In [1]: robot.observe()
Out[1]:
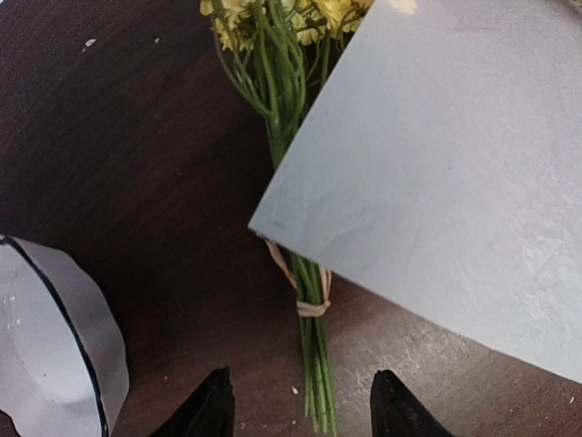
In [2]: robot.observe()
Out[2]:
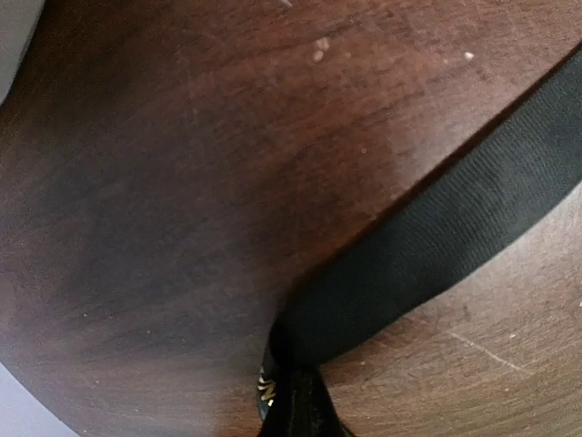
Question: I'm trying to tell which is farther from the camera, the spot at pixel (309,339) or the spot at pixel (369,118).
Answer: The spot at pixel (309,339) lies farther out.

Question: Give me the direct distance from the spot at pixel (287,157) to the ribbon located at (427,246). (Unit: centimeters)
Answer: Estimated: 3.7 cm.

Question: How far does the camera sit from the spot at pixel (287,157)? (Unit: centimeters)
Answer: Estimated at 6.1 cm.

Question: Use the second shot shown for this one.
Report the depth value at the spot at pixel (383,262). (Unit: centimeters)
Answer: Around 6.9 cm.

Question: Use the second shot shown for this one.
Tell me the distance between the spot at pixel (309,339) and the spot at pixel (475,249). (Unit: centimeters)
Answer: Straight line: 5.0 cm.

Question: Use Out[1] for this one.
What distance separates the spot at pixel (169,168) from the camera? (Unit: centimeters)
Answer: It's roughly 13.8 cm from the lens.

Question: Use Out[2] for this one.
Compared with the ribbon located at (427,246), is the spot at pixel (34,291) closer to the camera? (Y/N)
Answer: N.

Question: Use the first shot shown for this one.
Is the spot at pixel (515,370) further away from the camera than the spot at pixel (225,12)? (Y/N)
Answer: Y.

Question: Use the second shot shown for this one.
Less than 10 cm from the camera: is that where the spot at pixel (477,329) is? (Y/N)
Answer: Y.

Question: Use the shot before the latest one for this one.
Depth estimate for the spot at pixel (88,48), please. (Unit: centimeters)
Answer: Its depth is about 13.8 cm.

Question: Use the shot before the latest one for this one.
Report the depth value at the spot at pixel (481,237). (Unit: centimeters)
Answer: Depth: 12.8 cm.

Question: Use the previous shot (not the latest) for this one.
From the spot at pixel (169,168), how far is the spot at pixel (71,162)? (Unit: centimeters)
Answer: 7.1 cm or so.

